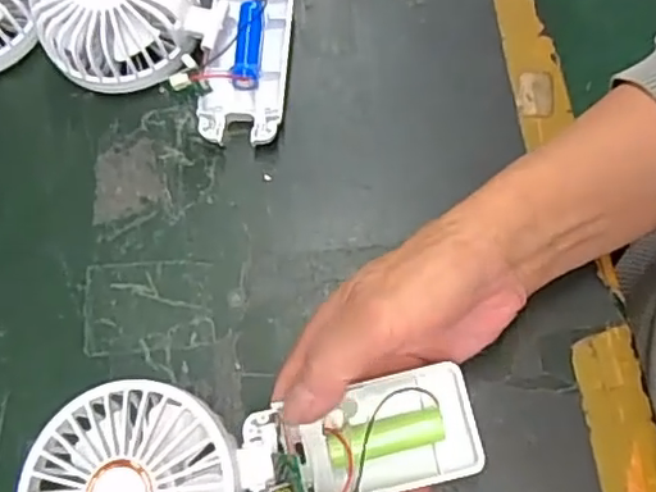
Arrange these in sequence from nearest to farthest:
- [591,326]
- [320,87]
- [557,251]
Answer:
[557,251] → [591,326] → [320,87]

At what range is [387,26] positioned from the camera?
1.341 feet

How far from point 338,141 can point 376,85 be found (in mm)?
39

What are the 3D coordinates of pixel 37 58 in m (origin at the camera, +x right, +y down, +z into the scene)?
(-0.162, -0.105, 0.402)

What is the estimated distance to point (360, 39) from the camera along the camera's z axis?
1.335 ft

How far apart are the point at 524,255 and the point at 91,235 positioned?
0.706ft

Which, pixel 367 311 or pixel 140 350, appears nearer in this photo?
pixel 367 311

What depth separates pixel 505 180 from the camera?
308 millimetres

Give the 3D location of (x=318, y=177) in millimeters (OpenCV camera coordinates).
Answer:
(-5, -36, 383)

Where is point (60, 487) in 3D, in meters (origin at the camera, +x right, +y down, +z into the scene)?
(-0.107, 0.096, 0.303)

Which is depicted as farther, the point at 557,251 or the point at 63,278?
the point at 63,278

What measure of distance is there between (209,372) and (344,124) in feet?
0.477

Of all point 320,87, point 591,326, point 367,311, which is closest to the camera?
point 367,311

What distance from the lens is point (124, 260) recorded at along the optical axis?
373 millimetres

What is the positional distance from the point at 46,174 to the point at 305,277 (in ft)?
0.499

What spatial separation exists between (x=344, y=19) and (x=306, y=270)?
149mm

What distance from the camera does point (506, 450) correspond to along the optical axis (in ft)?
1.113

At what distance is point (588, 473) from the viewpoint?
0.335 meters

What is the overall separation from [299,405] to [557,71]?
22.9 centimetres

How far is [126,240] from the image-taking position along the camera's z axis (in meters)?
0.376

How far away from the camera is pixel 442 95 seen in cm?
39.3

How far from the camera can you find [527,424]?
1.122 ft

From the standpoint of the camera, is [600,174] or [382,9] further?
[382,9]
